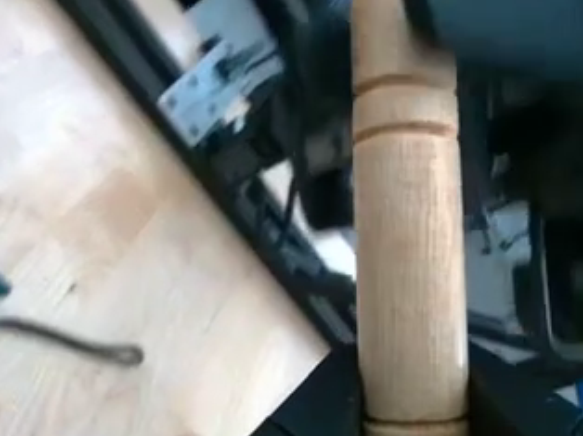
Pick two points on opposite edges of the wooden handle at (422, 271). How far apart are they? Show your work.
Real size ~ 1.6 cm
Edge pixels: (360, 273), (464, 270)
Size in the image = sqrt((464 - 360)**2 + (273 - 270)**2) = 104 px
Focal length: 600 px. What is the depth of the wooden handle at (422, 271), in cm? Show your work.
Distance = focal length * real size / size in the image = 600 * 1.6 / 104 = 9.2 cm
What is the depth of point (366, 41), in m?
0.092
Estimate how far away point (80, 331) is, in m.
0.380
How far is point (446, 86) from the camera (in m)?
0.091
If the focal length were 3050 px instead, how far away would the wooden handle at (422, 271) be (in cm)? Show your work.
Distance = focal length * real size / size in the image = 3050 * 1.6 / 104 = 46.9 cm
